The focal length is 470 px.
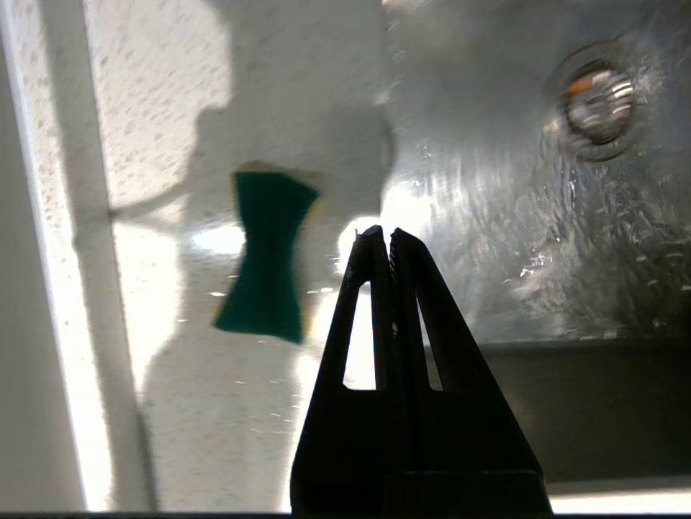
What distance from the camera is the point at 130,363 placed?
293 millimetres

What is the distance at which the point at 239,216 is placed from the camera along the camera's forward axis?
0.282 meters

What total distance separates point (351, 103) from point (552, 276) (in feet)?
1.066

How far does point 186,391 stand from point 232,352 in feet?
0.130

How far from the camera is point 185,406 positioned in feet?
0.982

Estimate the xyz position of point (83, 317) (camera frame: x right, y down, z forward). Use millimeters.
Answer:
(-135, 30, 243)

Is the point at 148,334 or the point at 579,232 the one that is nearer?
the point at 148,334

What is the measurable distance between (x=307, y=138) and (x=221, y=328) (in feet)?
0.415

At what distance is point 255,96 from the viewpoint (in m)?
0.271

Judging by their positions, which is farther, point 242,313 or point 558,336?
point 558,336

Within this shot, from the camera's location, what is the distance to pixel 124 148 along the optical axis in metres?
0.270

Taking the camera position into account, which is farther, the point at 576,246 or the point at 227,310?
the point at 576,246

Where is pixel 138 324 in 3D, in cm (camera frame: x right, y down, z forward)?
(-12.7, 4.0, 28.9)

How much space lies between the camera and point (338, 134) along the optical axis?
0.904ft

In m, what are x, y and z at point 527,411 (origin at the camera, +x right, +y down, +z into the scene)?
(0.165, 0.138, 0.423)

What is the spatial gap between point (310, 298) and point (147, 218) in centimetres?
10.7

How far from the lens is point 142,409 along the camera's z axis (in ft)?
0.977

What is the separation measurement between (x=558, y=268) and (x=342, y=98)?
332 mm

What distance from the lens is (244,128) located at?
273 mm

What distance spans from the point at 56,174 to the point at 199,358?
0.133 meters

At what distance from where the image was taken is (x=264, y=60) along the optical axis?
0.881 ft
